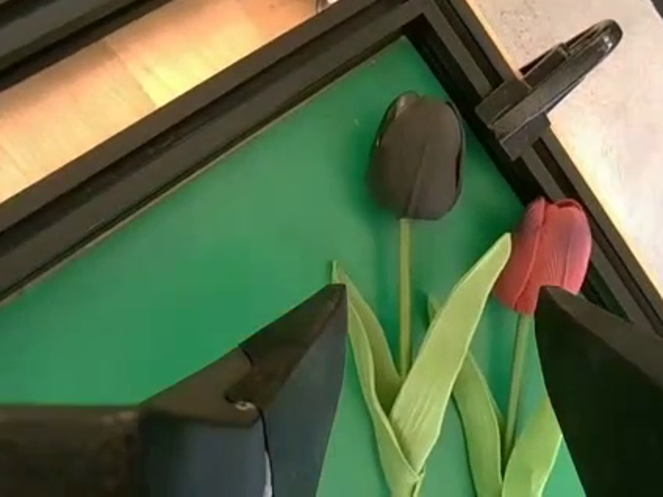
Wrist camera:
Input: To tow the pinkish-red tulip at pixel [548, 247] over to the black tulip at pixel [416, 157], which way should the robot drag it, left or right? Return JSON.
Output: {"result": "left"}
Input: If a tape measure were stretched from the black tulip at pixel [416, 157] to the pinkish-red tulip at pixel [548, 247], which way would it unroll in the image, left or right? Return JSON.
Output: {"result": "right"}
